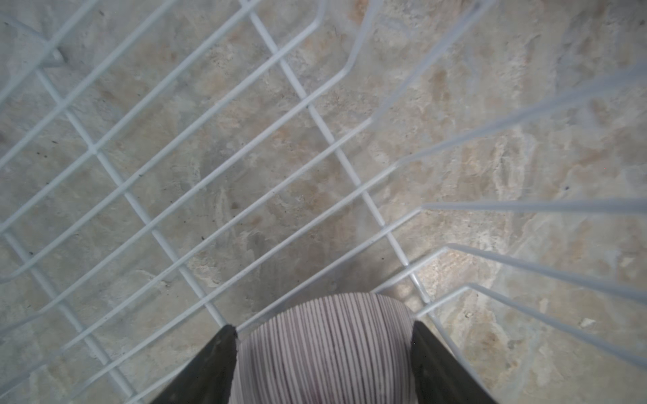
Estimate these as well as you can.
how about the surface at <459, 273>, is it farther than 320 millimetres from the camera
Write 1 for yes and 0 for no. 0
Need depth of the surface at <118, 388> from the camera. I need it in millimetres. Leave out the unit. 178
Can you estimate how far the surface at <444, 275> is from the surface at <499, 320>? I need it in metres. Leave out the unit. 0.047
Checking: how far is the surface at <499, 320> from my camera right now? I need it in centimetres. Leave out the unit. 15.1
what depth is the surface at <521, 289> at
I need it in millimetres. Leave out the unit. 147
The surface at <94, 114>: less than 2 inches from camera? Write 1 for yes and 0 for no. 0
